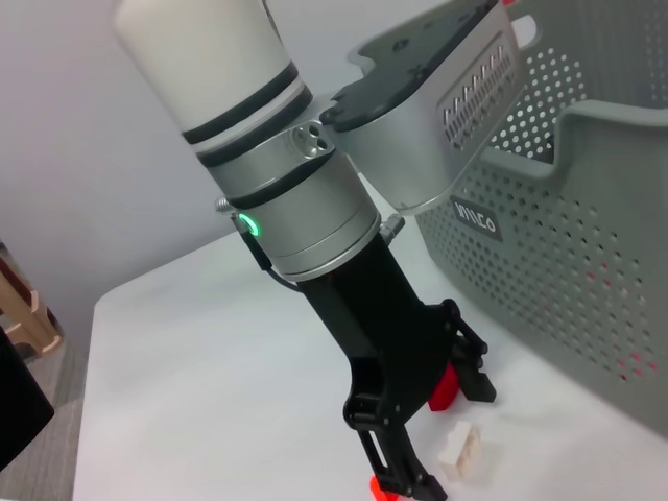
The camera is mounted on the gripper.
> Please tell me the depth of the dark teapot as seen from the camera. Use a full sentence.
I can't answer that: there isn't a dark teapot in the photo.
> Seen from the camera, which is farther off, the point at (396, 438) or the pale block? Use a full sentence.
Between the pale block and the point at (396, 438), the one that lies farther from the camera is the pale block.
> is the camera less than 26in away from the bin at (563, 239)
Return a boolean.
True
